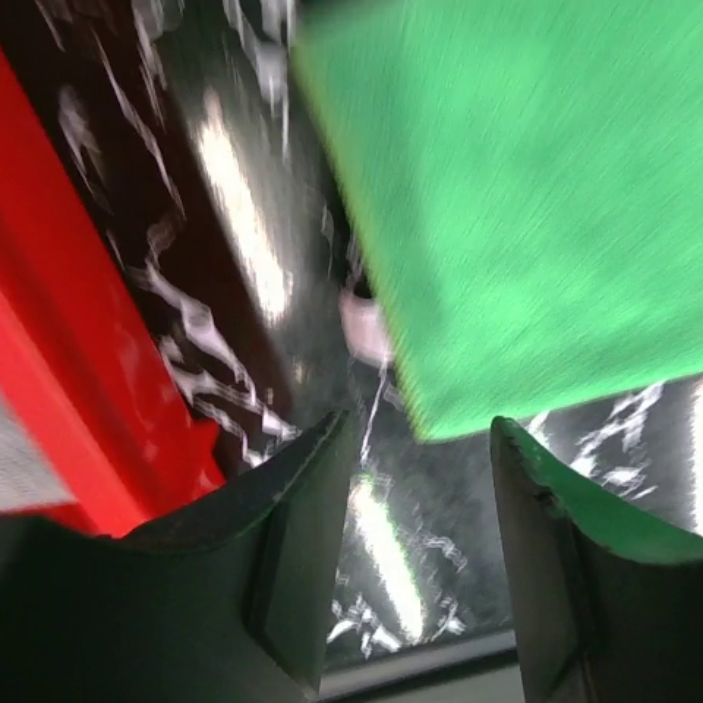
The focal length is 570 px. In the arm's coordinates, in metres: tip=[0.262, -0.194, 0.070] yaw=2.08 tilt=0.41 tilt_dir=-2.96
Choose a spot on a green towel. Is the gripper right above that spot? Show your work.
Green towel: pixel (609, 196)
Going straight down, the gripper lands at: (404, 353)
Gap right in the image ≈ 0.064 m
Gap up in the image ≈ 0.049 m
Image right, in the arm's axes = (cos(yaw), sin(yaw)) = (cos(2.08), sin(2.08)) = (-0.487, 0.873)
Image up, in the arm's axes = (-sin(yaw), cos(yaw)) = (-0.873, -0.487)
Move = gap right · image right + gap up · image up = 0.064 · (-0.487, 0.873) + 0.049 · (-0.873, -0.487) = (-0.074, 0.032) m
New position = tip + move = (0.262, -0.194) + (-0.074, 0.032) = (0.188, -0.162) m
Distance to move = √((-0.074)² + 0.032²) = 0.081 m
Lined up (within 0.02 m)? 0.081 ≥ 0.02, so no
